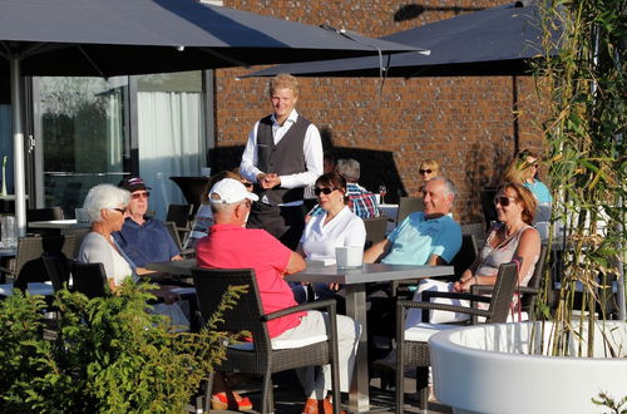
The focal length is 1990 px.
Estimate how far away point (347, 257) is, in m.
10.643
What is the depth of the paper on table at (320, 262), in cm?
1145.3
